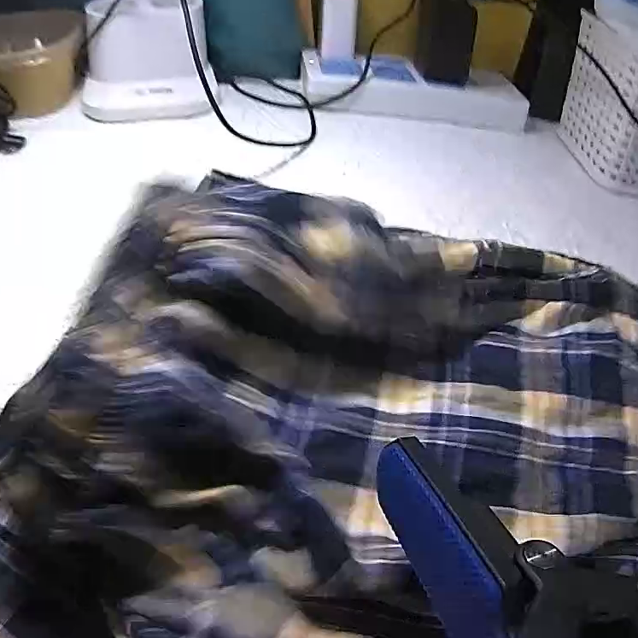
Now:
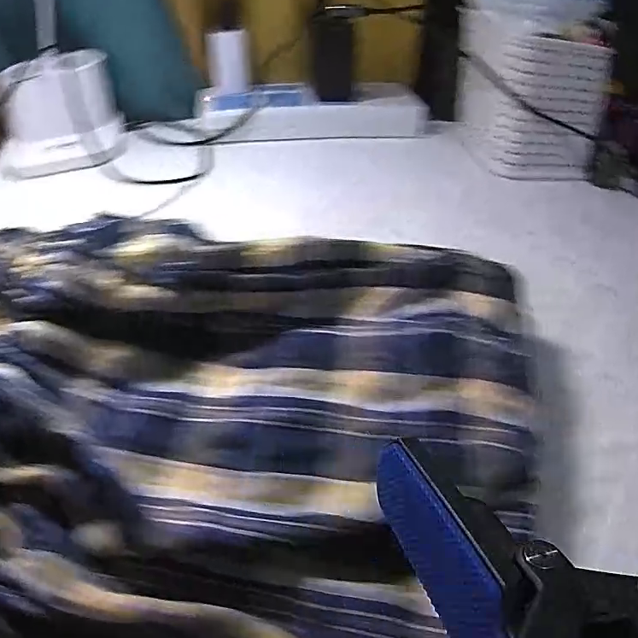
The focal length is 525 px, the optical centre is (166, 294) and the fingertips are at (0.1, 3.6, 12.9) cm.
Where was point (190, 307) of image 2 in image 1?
[371, 304]
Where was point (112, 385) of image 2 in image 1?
[274, 391]
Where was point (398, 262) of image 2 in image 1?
[564, 276]
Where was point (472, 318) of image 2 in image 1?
[624, 342]
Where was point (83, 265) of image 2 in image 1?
[264, 246]
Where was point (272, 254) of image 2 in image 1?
[454, 250]
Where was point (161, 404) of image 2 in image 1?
[336, 418]
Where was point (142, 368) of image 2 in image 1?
[304, 371]
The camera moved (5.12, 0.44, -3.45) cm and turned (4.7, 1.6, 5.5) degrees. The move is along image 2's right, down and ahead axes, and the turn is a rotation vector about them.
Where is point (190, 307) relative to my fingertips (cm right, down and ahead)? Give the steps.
Match in image 1: (371, 304)
Lens distortion: small
With the camera's turn undone = (371, 304) rotated by (-4.7, -1.6, -5.5) degrees = (357, 328)
Shift in x = 357 - 190 = 167 px
Pixels from centre = 357 - 166 = 191 px
Depth = (focal length * move right - pixels from centre * move ahead) / shift = (525 * 5.12 - 191 * (-3.45)) / 167 = (2688 - (-658.95)) / 167 = 3346.95 / 167 = 20.0 cm
Right of the camera = (x - centre x) * depth / focal length = (190 - 166) * 20.0 / 525 = 0.9 cm
Down from the camera = (y - centre y) * depth / focal length = (307 - 294) * 20.0 / 525 = 0.5 cm
From the fingertips = (right, down, depth) - fingertips = (0.9, 0.5, 20.0) - (0.1, 3.6, 12.9) = (0.8, -3.1, 7.1) cm
Is that point where the fingertips would close? no
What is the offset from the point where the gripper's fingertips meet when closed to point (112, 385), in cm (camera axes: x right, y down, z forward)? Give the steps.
Match in image 1: (274, 391)
Lens distortion: small
With the camera's turn undone = (274, 391) rotated by (-4.7, -1.6, -5.5) degrees = (272, 425)
Shift in x = 272 - 112 = 160 px
Pixels from centre = 272 - 166 = 106 px
Depth = (focal length * move right - pixels from centre * move ahead) / shift = (525 * 5.12 - 106 * (-3.45)) / 160 = (2688 - (-365.7)) / 160 = 3053.7 / 160 = 19.1 cm
Right of the camera = (x - centre x) * depth / focal length = (112 - 166) * 19.1 / 525 = -2.0 cm
Down from the camera = (y - centre y) * depth / focal length = (385 - 294) * 19.1 / 525 = 3.3 cm
From the fingertips = (right, down, depth) - fingertips = (-2.0, 3.3, 19.1) - (0.1, 3.6, 12.9) = (-2.1, -0.3, 6.2) cm
Is that point where the fingertips would close? no
